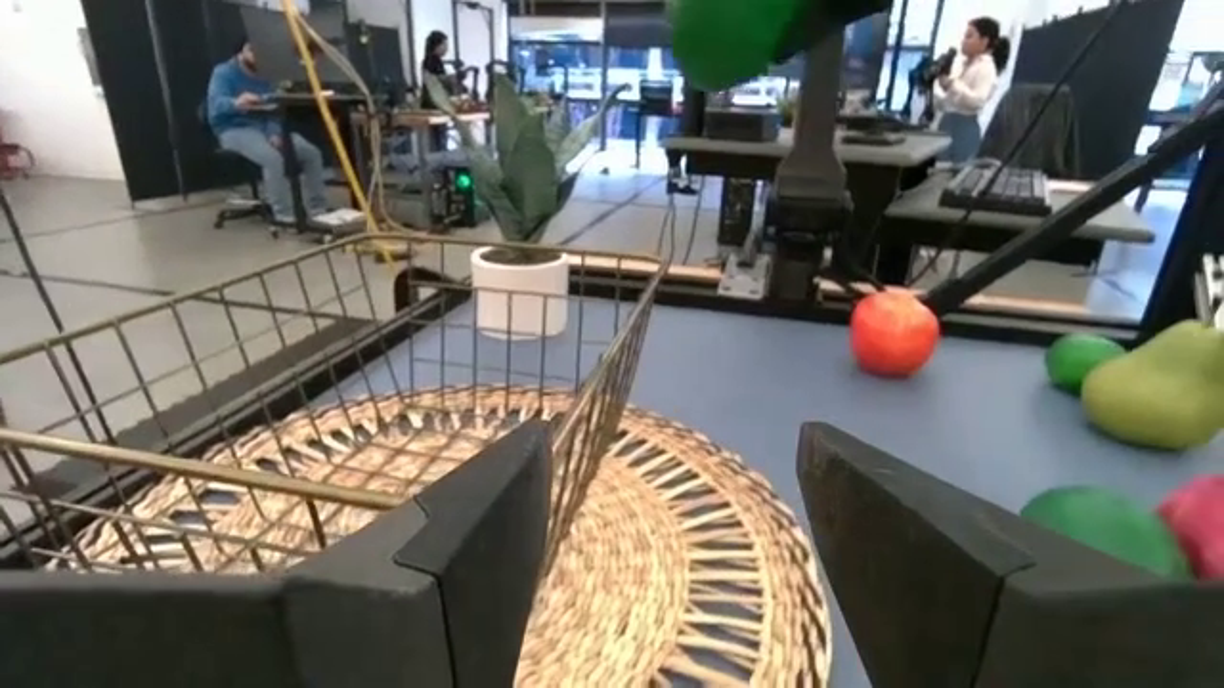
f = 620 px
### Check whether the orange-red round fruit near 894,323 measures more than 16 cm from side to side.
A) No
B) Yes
A

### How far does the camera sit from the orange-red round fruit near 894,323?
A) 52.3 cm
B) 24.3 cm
A

